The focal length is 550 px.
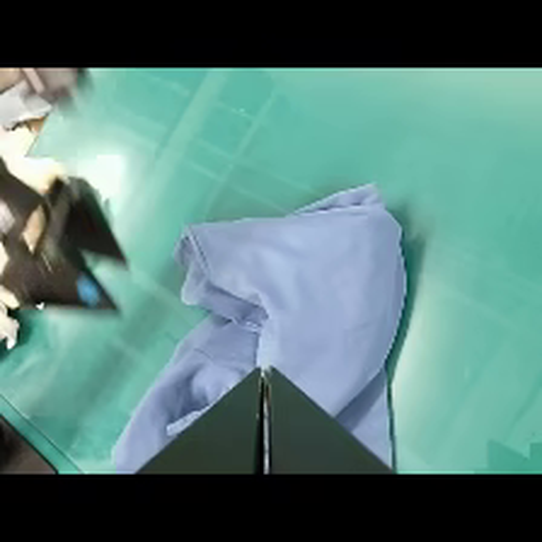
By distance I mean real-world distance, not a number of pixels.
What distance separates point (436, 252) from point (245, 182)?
0.830 feet

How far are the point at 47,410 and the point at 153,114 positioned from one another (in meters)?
0.441

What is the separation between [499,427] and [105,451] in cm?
45.4

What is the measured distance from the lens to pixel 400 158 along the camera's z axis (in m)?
0.612

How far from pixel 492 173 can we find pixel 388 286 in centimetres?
15.7

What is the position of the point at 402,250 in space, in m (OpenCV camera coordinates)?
(0.177, -0.053, 0.584)

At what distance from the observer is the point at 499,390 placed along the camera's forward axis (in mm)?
513

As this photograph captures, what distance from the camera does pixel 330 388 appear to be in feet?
1.751

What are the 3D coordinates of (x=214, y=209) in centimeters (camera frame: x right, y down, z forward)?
(-2.7, -11.8, 71.0)

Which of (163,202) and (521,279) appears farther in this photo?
(163,202)

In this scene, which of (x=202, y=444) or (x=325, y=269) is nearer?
(x=202, y=444)

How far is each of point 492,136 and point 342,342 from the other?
0.264 meters

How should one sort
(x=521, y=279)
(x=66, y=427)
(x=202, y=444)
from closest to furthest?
(x=202, y=444) < (x=521, y=279) < (x=66, y=427)

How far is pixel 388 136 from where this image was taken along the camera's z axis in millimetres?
623

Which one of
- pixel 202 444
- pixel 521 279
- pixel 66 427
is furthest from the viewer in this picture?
pixel 66 427

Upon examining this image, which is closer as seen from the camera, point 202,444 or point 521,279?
point 202,444

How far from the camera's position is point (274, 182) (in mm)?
677

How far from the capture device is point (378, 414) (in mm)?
551

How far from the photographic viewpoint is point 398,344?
1.845 ft

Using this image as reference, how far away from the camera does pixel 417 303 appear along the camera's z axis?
1.847 ft

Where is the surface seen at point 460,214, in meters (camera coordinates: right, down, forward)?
(0.230, -0.089, 0.566)

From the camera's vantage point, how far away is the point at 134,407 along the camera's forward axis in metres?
0.693

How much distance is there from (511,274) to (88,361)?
0.520 meters
